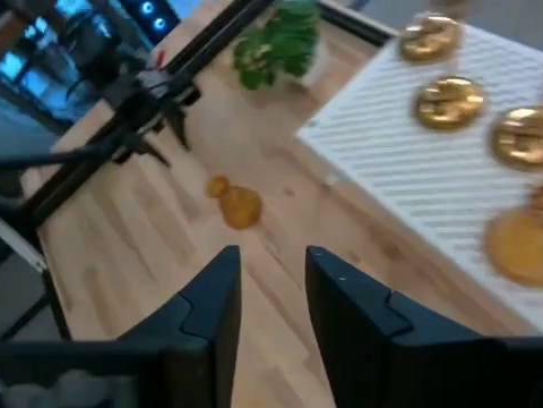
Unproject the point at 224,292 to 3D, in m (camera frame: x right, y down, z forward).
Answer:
(-0.010, 0.018, 0.075)

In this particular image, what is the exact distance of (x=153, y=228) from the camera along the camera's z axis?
654 millimetres

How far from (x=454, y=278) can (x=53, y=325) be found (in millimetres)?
666

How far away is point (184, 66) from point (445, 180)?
598 millimetres

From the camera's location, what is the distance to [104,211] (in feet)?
2.36

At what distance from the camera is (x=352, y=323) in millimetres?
76

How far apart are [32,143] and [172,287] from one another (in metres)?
1.31

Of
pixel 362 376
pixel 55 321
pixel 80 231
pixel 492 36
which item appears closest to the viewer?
pixel 362 376

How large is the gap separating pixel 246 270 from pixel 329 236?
0.442 feet

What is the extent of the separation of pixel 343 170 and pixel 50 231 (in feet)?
2.17

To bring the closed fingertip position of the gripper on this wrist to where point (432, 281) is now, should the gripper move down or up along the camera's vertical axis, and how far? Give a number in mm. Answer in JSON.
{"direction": "down", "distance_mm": 76}

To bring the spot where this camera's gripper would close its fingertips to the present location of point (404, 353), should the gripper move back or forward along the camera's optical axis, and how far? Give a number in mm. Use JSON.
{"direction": "back", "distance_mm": 51}

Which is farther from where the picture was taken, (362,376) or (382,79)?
(382,79)

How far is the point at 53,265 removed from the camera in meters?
0.71

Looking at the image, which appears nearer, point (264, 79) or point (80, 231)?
point (264, 79)

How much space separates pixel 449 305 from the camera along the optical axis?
444 mm

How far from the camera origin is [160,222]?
653mm

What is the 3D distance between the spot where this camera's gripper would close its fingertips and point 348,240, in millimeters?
423

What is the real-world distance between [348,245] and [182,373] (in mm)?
494

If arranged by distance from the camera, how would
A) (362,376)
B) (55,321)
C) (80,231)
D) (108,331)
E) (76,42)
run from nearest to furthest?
(362,376) < (76,42) < (108,331) < (55,321) < (80,231)

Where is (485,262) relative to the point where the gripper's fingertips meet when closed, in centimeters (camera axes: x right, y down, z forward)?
(17.7, 3.1, 21.3)

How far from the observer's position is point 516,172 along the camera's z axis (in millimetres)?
342

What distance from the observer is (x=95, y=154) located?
0.76 meters

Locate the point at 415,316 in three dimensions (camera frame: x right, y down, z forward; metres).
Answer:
(0.026, 0.020, 0.068)

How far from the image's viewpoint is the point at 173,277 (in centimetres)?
59.9

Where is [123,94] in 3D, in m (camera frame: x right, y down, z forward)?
(-0.217, -0.161, 0.528)

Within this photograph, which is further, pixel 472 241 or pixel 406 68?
pixel 406 68
